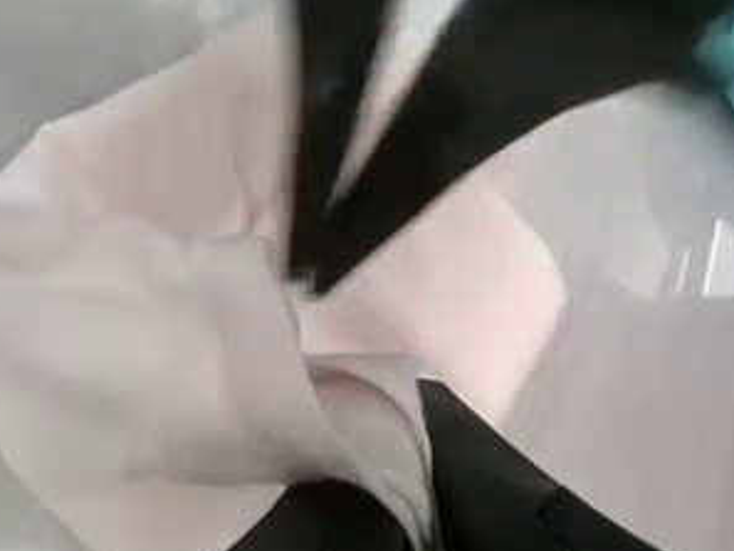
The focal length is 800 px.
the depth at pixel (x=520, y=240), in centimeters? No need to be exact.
about 26 cm
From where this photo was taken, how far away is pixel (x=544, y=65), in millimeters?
about 117 mm
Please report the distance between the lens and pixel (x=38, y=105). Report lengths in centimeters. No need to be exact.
about 18 cm
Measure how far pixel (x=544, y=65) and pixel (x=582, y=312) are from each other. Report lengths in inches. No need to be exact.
about 7 in
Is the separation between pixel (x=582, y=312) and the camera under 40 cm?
yes
